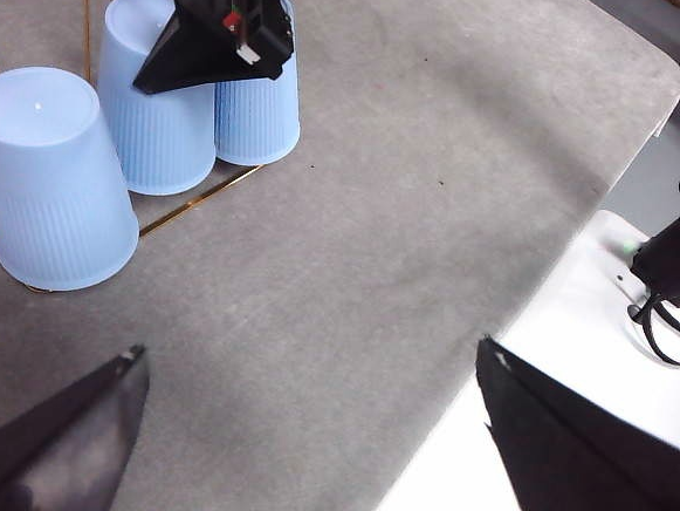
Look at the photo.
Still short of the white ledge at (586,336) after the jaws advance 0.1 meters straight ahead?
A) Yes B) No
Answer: A)
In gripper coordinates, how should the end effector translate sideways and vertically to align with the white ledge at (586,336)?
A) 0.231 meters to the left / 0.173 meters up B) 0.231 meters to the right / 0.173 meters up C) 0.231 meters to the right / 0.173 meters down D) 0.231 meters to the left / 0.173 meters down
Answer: C)
